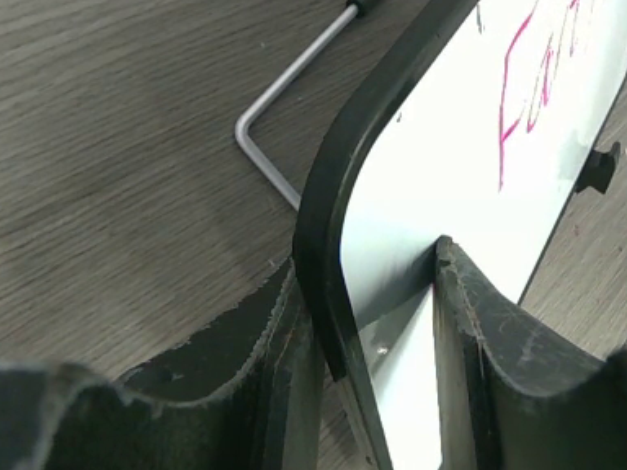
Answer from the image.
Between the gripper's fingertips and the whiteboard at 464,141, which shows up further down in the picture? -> the gripper's fingertips
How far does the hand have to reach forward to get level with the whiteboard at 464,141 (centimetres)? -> about 1.1 cm
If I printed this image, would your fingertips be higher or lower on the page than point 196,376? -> higher
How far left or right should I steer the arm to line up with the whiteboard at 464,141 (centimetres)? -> right 1.9 cm
